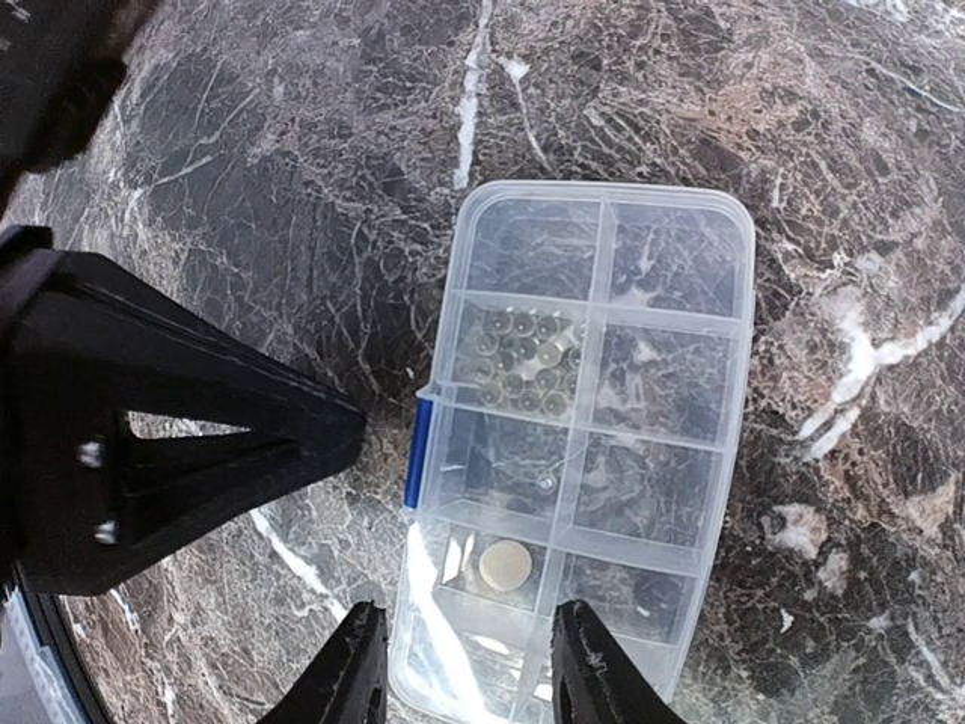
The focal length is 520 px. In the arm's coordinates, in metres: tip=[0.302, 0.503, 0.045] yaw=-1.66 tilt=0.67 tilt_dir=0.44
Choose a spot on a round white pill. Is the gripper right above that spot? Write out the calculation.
Round white pill: pixel (507, 561)
Spot straight below the gripper: (515, 584)
Gap right in the image ≈ -0.003 m
Gap up in the image ≈ 0.006 m
Image right, in the arm's axes = (cos(yaw), sin(yaw)) = (cos(-1.66), sin(-1.66)) = (-0.089, -0.996)
Image up, in the arm's axes = (-sin(yaw), cos(yaw)) = (0.996, -0.089)
Move = gap right · image right + gap up · image up = -0.003 · (-0.089, -0.996) + 0.006 · (0.996, -0.089) = (0.006, 0.002) m
New position = tip + move = (0.302, 0.503) + (0.006, 0.002) = (0.308, 0.505) m
Length of the move = √(0.006² + 0.002²) = 0.006 m
Lined up (within 0.02 m)? 0.006 < 0.02, so yes
